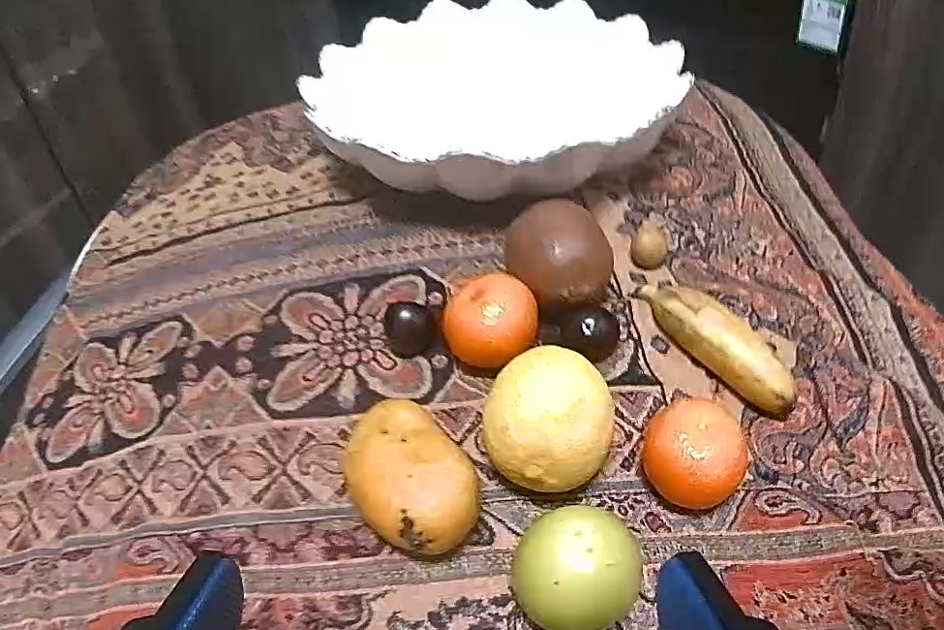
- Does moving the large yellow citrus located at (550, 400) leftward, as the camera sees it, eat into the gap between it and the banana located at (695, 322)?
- no
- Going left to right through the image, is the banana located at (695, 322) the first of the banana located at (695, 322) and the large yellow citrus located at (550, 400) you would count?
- no
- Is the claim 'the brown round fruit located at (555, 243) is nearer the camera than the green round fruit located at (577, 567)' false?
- yes
